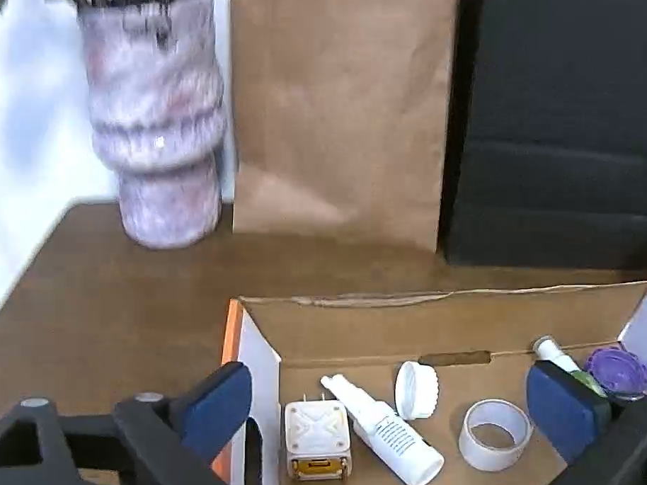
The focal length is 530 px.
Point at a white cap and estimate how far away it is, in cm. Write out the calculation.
Pixel: (417, 391)
Endpoints: (416, 362), (416, 419)
Apparent span = 419 - 362 = 57 px
True span ≈ 3.8 cm
Depth = focal length * true span / apparent span = 530 * 3.8 / 57 = 35.3 cm
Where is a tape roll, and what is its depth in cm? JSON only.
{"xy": [495, 435], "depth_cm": 34.5}
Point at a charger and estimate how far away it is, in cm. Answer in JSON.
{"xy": [318, 438], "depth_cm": 30.1}
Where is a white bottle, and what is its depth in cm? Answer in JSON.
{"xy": [387, 430], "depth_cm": 31.7}
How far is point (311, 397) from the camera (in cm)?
36.2
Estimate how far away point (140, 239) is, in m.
0.49
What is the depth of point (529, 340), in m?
0.41
